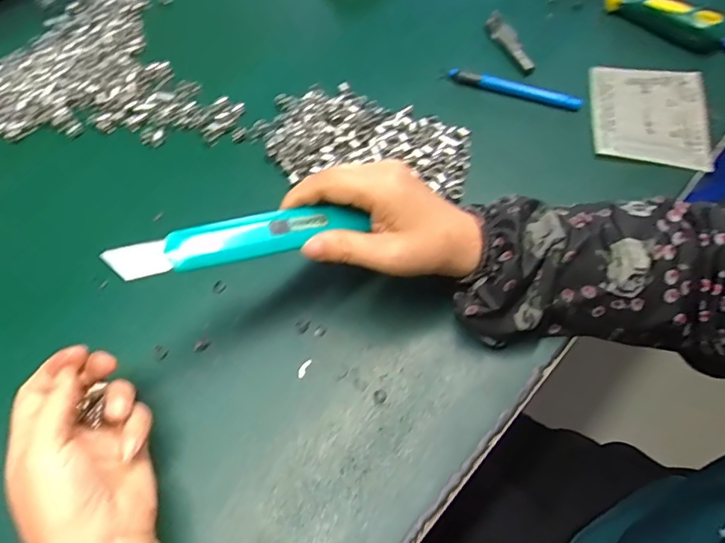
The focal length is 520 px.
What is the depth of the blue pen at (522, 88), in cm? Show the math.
Edges: (448, 74), (582, 105)
Physical size parallel to the image plane ~ 12.3 cm
Apparent size = sqrt((582 - 448)**2 + (105 - 74)**2) = 138 px
Depth = focal length * physical size / apparent size = 520 * 12.3 / 138 = 46.3 cm
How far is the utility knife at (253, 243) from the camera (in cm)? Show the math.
Edges: (107, 265), (368, 213)
Physical size parallel to the image plane ~ 15.3 cm
Apparent size = sqrt((368 - 107)**2 + (265 - 213)**2) = 266 px
Depth = focal length * physical size / apparent size = 520 * 15.3 / 266 = 29.9 cm
